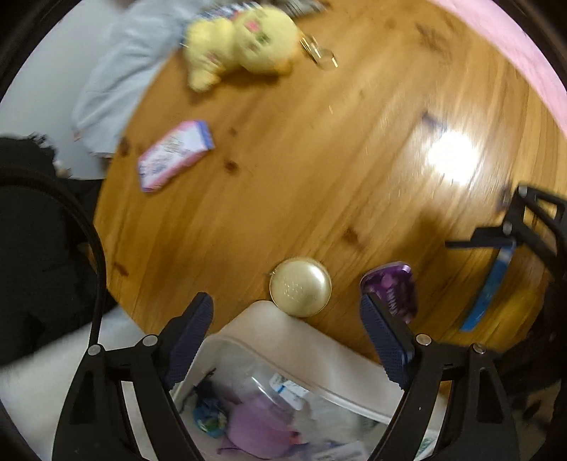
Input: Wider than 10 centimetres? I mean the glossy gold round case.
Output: No.
